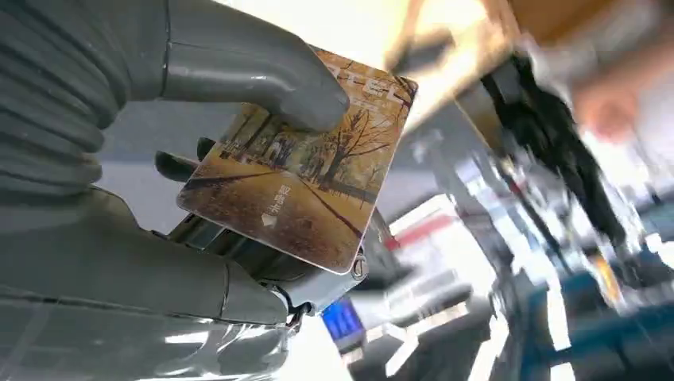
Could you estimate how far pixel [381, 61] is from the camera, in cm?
Close to 40.0 centimeters.
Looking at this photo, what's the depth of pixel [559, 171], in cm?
Around 168.8 centimeters.
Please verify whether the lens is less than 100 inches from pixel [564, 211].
yes
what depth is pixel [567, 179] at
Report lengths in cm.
The depth is 166.2 centimeters.
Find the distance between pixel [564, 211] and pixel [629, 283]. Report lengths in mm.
About 495 millimeters.
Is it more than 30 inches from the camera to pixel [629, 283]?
yes
